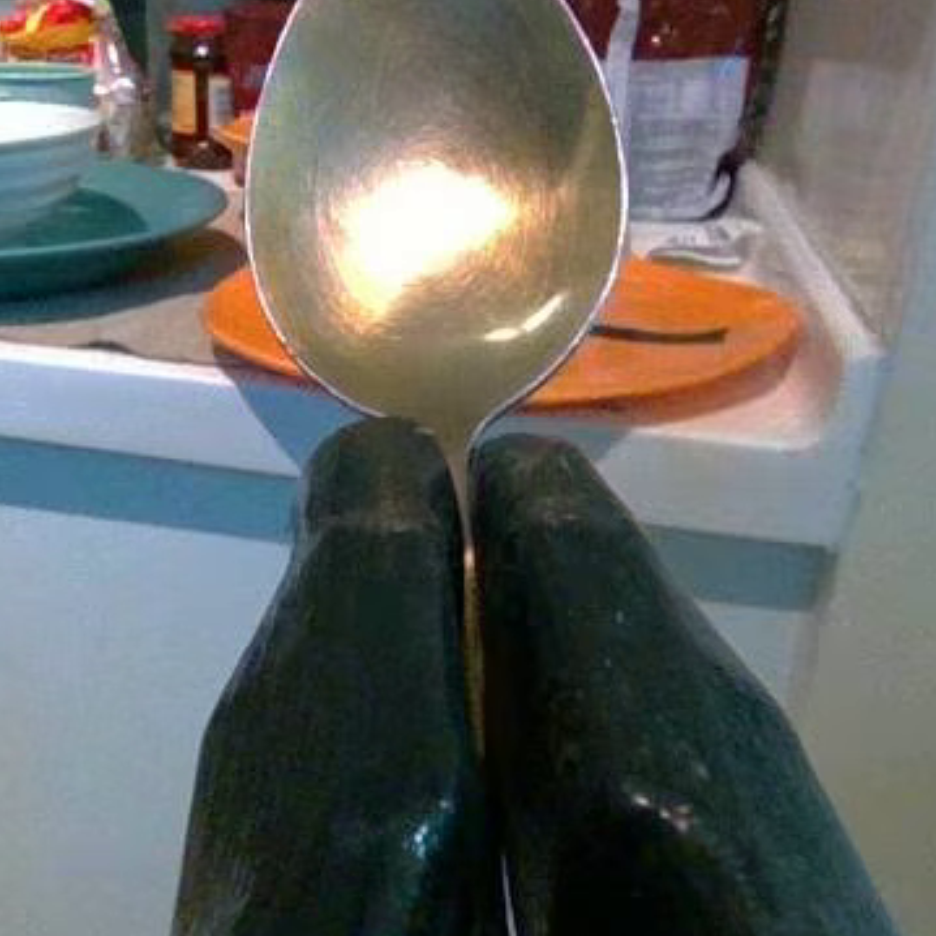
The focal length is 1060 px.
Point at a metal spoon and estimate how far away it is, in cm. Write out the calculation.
Pixel: (439, 175)
Opposite edges: (296, 354), (562, 3)
Size in pixels = √((562 - 296)² + (354 - 3)²) = 440 px
Physical size ≈ 5.1 cm
Depth = focal length · physical size / size in pixels = 1060 · 5.1 / 440 = 12.3 cm
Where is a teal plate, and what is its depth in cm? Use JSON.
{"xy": [126, 209], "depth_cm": 52.5}
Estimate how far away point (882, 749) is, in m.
0.339
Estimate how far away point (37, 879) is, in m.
0.501
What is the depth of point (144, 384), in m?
0.355
